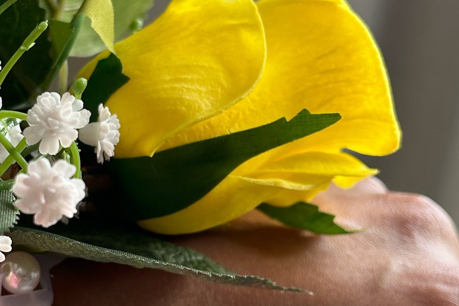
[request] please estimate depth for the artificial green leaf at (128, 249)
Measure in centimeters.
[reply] 33.2 centimeters
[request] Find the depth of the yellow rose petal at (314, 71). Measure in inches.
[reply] 13.6 inches
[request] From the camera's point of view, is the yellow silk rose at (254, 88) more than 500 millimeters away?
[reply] no
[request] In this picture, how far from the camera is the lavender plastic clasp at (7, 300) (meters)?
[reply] 0.336 meters
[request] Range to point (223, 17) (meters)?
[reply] 0.335 meters
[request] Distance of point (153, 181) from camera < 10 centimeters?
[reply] no
